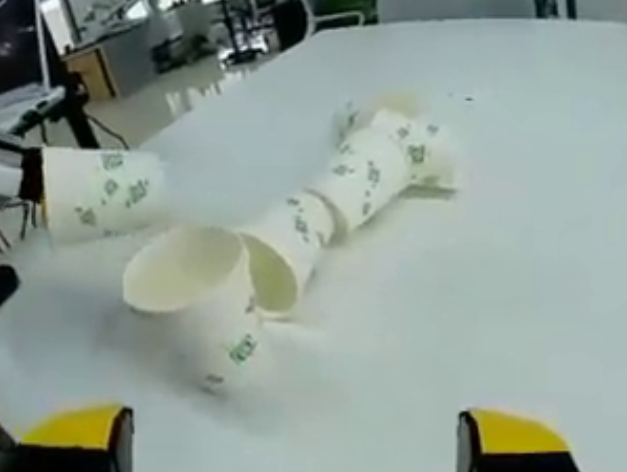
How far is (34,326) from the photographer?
1.187 feet

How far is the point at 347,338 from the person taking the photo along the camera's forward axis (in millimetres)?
290

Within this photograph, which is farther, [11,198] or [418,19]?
[418,19]

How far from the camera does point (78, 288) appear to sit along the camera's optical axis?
1.311 feet

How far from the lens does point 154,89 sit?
171.53 inches

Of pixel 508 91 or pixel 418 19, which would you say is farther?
pixel 418 19

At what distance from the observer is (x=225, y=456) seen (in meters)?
0.23

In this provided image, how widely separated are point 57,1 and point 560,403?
22.194 ft

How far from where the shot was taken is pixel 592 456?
177 mm

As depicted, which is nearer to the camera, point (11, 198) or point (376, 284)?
point (11, 198)

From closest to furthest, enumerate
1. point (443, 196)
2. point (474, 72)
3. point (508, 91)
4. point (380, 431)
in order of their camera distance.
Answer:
point (380, 431)
point (443, 196)
point (508, 91)
point (474, 72)

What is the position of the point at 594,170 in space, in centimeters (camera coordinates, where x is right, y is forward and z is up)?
(28.1, 37.3, 5.9)

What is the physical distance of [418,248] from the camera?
0.35 metres

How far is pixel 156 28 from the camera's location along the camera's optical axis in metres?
4.66

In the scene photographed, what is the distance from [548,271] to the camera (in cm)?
29.1

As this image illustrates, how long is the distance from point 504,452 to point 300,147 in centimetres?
49.3

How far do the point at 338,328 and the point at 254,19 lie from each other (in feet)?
17.09

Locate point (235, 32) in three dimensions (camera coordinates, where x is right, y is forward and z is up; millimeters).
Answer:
(-891, 4695, 2361)

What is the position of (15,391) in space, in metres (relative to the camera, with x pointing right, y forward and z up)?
(-0.247, 0.295, -0.137)

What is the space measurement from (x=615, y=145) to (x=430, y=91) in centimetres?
29.8

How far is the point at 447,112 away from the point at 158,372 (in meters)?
0.46

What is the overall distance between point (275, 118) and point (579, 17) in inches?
98.26

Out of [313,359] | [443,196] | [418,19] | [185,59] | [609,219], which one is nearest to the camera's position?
[313,359]
